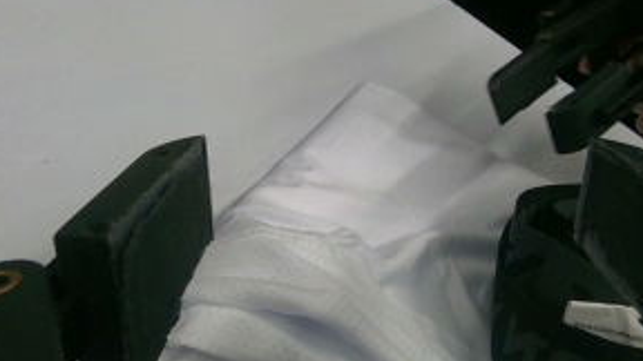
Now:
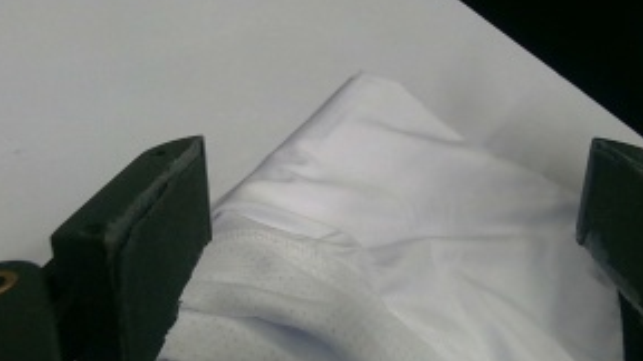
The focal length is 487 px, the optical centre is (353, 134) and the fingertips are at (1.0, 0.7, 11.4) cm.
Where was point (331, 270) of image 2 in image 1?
[336, 261]
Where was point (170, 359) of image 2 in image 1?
[189, 346]
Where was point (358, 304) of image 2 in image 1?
[361, 292]
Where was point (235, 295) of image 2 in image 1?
[246, 288]
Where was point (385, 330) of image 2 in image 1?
[385, 317]
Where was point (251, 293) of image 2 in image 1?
[261, 285]
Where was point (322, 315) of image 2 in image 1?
[328, 303]
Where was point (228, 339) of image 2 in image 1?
[242, 329]
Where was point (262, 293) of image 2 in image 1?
[271, 285]
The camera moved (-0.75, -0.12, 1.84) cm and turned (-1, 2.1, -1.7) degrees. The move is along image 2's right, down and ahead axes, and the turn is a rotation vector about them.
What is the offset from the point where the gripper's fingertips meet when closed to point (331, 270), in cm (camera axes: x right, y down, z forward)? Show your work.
Same point in image 1: (336, 261)
Lens distortion: small
Without the rotation = (336, 261) rotated by (1, -2.1, 1.7) degrees = (315, 251)
Parallax in y = 251 - 270 = -19 px
Pixels from centre = 251 - 134 = 117 px
Depth = (focal length * move down - pixels from centre * move ahead) / parallax = (487 * (-0.12) - 117 * 1.84) / (-19) = (-58.44 - 215.28) / (-19) = -273.72 / (-19) = 14.4 cm
Right of the camera = (x - centre x) * depth / focal length = (331 - 353) * 14.4 / 487 = -0.7 cm
Down from the camera = (y - centre y) * depth / focal length = (270 - 134) * 14.4 / 487 = 4.0 cm
From the fingertips = (right, down, depth) - fingertips = (-0.7, 4.0, 14.4) - (1.0, 0.7, 11.4) = (-1.7, 3.3, 3.0) cm
Would the fingertips close on that exact spot? no
